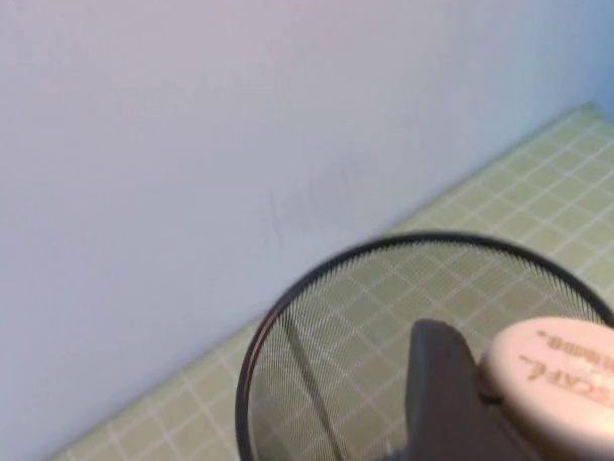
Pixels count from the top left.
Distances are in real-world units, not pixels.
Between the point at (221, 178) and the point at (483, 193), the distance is 418 mm.
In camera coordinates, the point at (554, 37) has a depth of 824 mm.
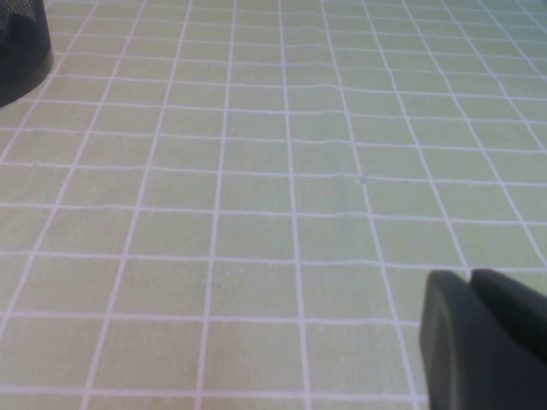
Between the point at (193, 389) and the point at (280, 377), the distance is 41 mm.
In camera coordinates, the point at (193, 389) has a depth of 237 mm.
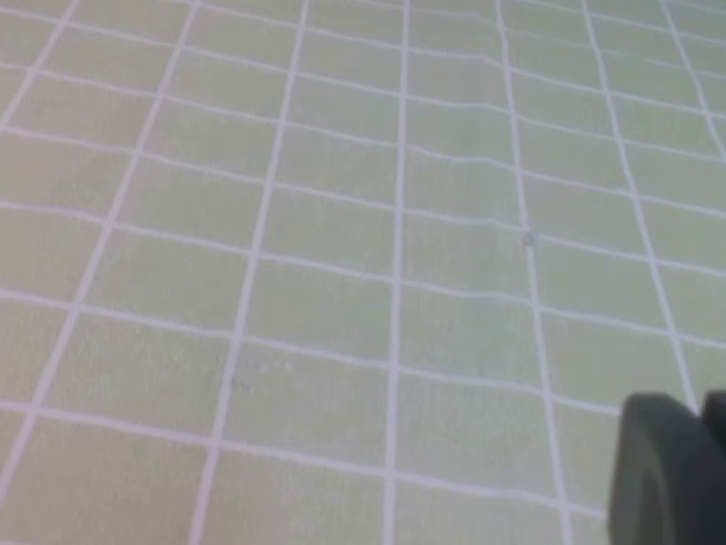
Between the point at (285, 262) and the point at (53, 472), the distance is 115 mm.
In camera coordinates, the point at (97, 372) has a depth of 279 mm.
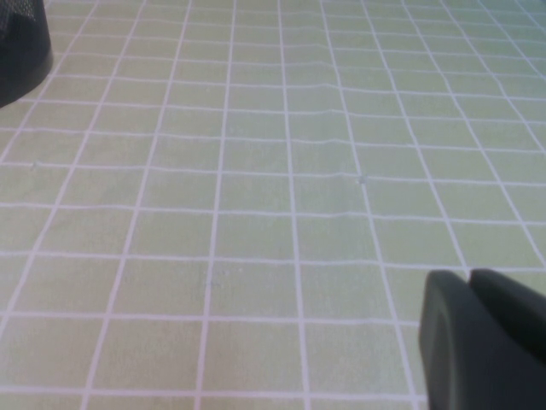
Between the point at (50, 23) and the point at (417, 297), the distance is 409 mm.
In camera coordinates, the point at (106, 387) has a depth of 235 mm.
